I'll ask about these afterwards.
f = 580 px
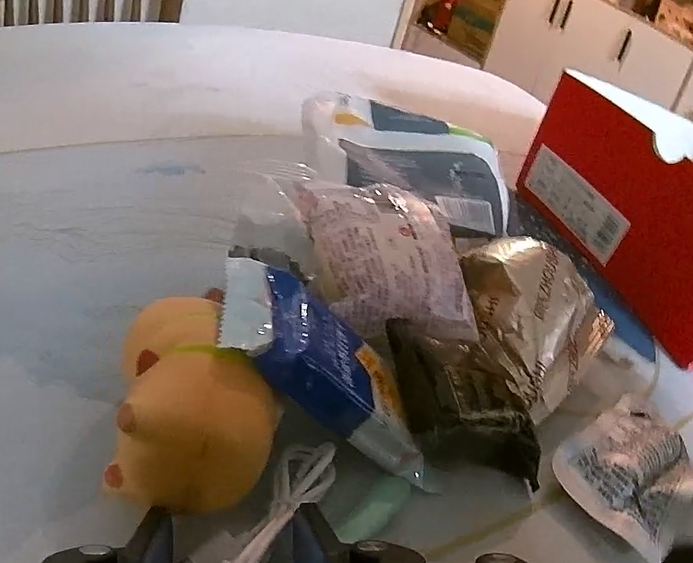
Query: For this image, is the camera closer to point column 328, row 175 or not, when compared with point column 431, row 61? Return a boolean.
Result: True
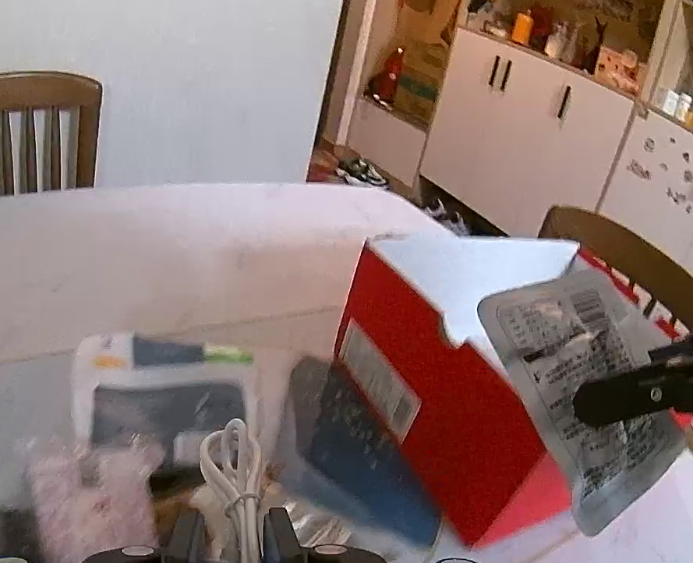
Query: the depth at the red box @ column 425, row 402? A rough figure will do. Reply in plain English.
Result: Approximately 386 mm.
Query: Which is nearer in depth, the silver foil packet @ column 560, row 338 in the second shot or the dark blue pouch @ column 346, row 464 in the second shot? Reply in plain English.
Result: The silver foil packet is nearer the lens.
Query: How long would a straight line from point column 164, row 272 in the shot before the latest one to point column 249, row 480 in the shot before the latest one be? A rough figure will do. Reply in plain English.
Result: Straight line: 126 mm.
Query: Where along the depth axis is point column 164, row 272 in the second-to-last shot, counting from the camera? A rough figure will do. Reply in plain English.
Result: Roughly 249 mm from the viewpoint.
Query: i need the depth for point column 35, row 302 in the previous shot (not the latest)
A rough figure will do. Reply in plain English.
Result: Its depth is about 211 mm.
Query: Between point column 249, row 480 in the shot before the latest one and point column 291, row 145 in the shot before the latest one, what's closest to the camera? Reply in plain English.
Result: Pretty sure it's point column 249, row 480 in the shot before the latest one.
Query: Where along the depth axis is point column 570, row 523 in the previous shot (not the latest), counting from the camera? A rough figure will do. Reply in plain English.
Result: Maybe 208 mm.
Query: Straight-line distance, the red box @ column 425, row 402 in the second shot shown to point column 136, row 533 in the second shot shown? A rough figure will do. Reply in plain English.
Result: ~212 mm
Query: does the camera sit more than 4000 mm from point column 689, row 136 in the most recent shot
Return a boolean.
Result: False
